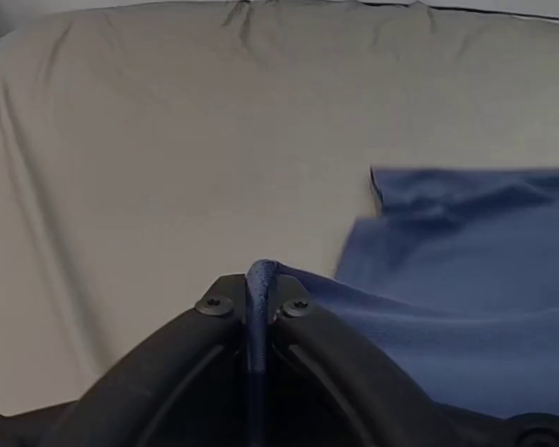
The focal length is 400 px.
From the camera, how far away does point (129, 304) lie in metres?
0.307

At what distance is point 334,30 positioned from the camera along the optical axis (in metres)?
0.798

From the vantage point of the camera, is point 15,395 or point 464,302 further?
point 464,302

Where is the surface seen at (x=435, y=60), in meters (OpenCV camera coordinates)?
(0.296, -0.285, 0.666)

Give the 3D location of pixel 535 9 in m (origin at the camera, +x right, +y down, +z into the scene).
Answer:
(0.801, -0.585, 0.940)

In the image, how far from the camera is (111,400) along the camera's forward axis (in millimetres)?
64

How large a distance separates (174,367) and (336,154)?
16.00 inches

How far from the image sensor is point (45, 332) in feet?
0.916

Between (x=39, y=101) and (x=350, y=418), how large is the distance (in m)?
0.684

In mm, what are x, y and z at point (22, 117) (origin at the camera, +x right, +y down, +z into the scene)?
(-404, -144, 530)

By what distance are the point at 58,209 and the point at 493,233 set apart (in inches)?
16.81

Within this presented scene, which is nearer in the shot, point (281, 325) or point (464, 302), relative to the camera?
point (281, 325)

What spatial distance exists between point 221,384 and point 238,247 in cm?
27.1

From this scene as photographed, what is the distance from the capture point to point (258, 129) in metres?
0.500

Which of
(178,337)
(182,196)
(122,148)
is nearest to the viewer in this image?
(178,337)

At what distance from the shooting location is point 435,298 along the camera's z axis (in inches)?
11.63

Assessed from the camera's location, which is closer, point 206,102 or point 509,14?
point 206,102

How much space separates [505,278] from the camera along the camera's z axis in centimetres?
30.4

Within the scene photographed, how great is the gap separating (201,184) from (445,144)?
295mm

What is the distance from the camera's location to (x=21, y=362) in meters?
0.257

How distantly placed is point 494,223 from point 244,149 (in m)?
0.286

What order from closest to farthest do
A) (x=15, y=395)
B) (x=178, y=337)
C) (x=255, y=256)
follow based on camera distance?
(x=178, y=337) → (x=15, y=395) → (x=255, y=256)

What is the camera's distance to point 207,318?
0.302 feet
